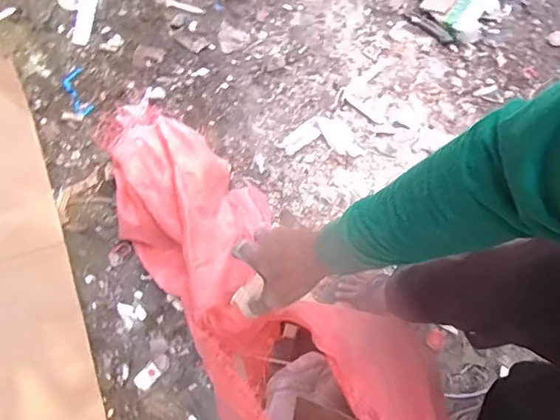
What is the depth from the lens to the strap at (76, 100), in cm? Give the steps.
Opposite edges: (70, 71), (85, 116)
Physical size across the view ~ 12.6 cm
Size in the image = sqrt((85 - 70)**2 + (116 - 71)**2) = 47 px
Focal length ~ 490 px
Depth = focal length * physical size / size in the image = 490 * 12.6 / 47 = 131.4 cm
